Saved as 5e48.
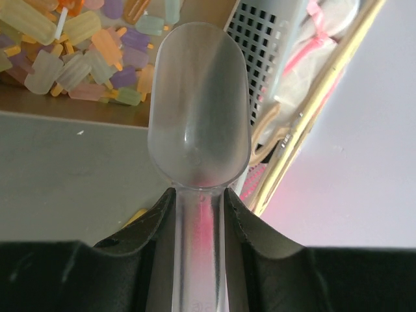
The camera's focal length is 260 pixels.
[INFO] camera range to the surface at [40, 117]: 13.7 cm
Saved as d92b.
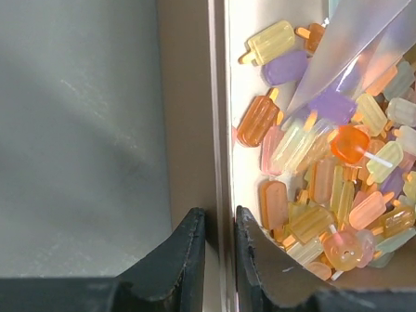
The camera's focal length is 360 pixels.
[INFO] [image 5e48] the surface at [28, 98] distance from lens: 15.5 cm
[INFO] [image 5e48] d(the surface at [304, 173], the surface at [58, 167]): 49.0 cm
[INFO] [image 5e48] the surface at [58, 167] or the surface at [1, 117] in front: The surface at [1, 117]
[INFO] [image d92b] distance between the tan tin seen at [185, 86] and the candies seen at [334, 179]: 10.9 cm
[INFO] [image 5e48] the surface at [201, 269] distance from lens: 12.4 cm
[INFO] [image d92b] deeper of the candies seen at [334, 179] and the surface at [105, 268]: The candies seen at [334, 179]
